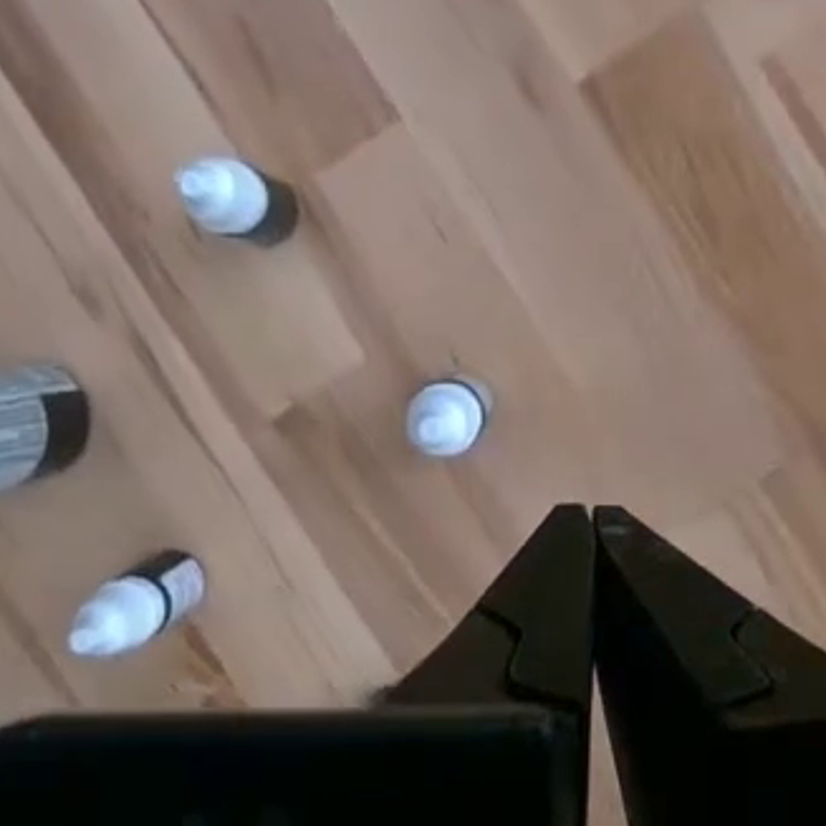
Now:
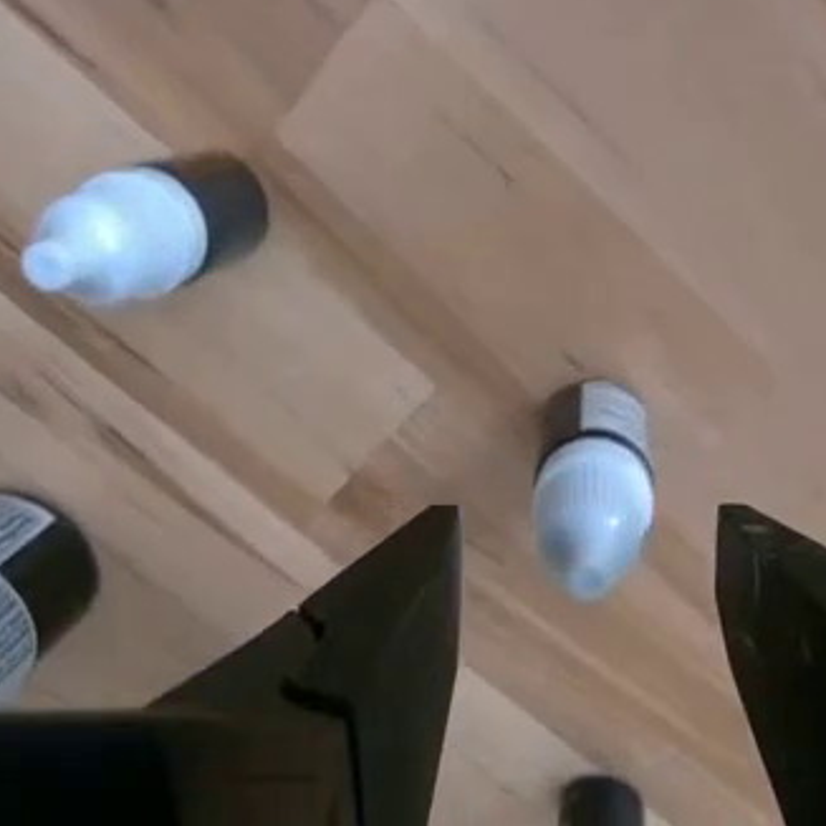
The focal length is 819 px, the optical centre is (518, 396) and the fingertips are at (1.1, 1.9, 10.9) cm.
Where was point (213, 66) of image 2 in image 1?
[290, 130]
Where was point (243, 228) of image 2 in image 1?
[281, 222]
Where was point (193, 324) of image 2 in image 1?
[224, 280]
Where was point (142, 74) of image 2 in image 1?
[246, 122]
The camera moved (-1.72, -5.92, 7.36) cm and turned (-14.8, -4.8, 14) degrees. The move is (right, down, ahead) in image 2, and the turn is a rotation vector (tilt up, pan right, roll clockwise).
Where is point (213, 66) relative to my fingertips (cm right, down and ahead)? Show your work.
Same point in image 1: (290, 130)
Lens distortion: small
Corrected for the turn = (290, 130) rotated by (14.8, 4.8, -14) degrees = (250, -54)
Disparity in y = -54 - 66 = -120 px
Pixels from centre = -54 - 396 = -450 px
Depth = (focal length * move down - pixels from centre * move ahead) / disparity = (819 * (-5.92) - (-450) * 7.36) / (-120) = (-4848.48 - (-3312)) / (-120) = -1536.48 / (-120) = 12.8 cm
Right of the camera = (x - centre x) * depth / focal length = (213 - 518) * 12.8 / 819 = -4.8 cm
Down from the camera = (y - centre y) * depth / focal length = (66 - 396) * 12.8 / 819 = -5.2 cm
Offset = (right, down, depth) - fingertips = (-4.8, -5.2, 12.8) - (1.1, 1.9, 10.9) = (-5.9, -7.1, 1.9) cm
Would closing now pinch that exact spot? no
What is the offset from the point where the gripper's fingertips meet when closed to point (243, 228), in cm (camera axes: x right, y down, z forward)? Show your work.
Same point in image 1: (281, 222)
Lens distortion: small
Corrected for the turn = (281, 222) rotated by (14.8, 4.8, -14) degrees = (273, 53)
Disparity in y = 53 - 228 = -175 px
Pixels from centre = 53 - 396 = -343 px
Depth = (focal length * move down - pixels from centre * move ahead) / disparity = (819 * (-5.92) - (-343) * 7.36) / (-175) = (-4848.48 - (-2524.48)) / (-175) = -2324 / (-175) = 13.3 cm
Right of the camera = (x - centre x) * depth / focal length = (243 - 518) * 13.3 / 819 = -4.5 cm
Down from the camera = (y - centre y) * depth / focal length = (228 - 396) * 13.3 / 819 = -2.7 cm
Offset = (right, down, depth) - fingertips = (-4.5, -2.7, 13.3) - (1.1, 1.9, 10.9) = (-5.6, -4.6, 2.4) cm
Would closing now pinch that exact spot? no
